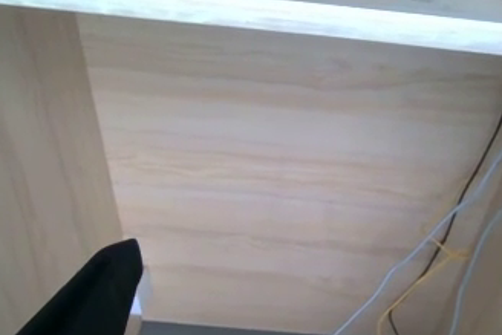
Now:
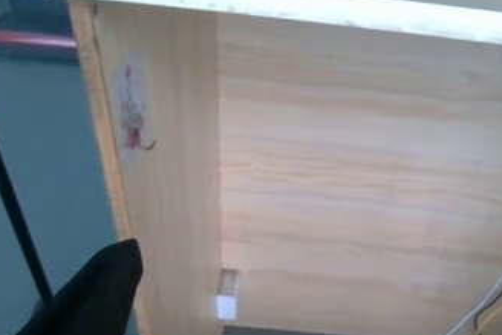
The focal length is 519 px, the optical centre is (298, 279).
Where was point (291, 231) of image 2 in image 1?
[189, 225]
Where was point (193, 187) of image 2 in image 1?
[37, 177]
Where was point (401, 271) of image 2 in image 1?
[307, 265]
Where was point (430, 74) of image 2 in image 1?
[296, 62]
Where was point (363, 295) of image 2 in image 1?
[273, 290]
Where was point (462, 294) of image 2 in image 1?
[373, 288]
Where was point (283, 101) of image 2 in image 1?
[154, 93]
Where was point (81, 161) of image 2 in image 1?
hidden
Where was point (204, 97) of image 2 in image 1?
[51, 87]
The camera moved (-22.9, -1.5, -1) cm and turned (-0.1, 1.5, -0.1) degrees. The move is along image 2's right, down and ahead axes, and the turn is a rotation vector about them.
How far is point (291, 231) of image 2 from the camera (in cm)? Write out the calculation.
Same point in image 1: (189, 225)
Lens distortion: small
Corrected for the turn = (189, 225) rotated by (0.1, -1.5, 0.1) degrees = (175, 224)
Parallax in x = 175 - 291 = -116 px
Pixels from centre = 175 - 298 = -123 px
Depth = (focal length · move right - pixels from centre · move ahead) / parallax = (519 · (-22.9) - (-123) · (-1)) / (-116) = (-11885.1 - 123) / (-116) = -12008.1 / (-116) = 103.5 cm
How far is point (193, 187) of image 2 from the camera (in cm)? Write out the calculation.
Same point in image 1: (37, 177)
Lens distortion: small
Corrected for the turn = (37, 177) rotated by (0.1, -1.5, 0.1) degrees = (20, 174)
Parallax in x = 20 - 193 = -173 px
Pixels from centre = 20 - 298 = -278 px
Depth = (focal length · move right - pixels from centre · move ahead) / parallax = (519 · (-22.9) - (-278) · (-1)) / (-173) = (-11885.1 - 278) / (-173) = -12163.1 / (-173) = 70.3 cm
